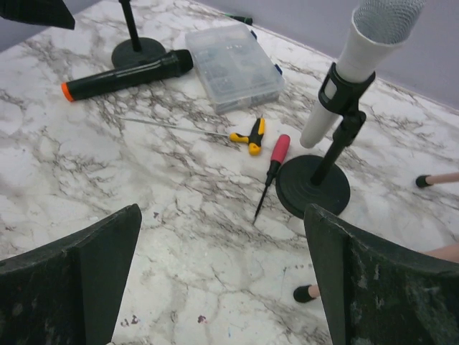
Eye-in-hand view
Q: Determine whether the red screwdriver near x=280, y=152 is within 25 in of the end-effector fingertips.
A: Yes
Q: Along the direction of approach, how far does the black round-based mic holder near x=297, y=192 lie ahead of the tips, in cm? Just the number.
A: 16.4
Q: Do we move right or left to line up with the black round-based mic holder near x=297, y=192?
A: right
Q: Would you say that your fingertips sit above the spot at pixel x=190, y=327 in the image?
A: Yes
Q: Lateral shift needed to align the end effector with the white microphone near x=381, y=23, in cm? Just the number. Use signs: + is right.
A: 11.9
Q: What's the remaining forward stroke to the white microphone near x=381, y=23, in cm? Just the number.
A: 13.9
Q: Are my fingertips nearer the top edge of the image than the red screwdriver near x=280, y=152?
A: No
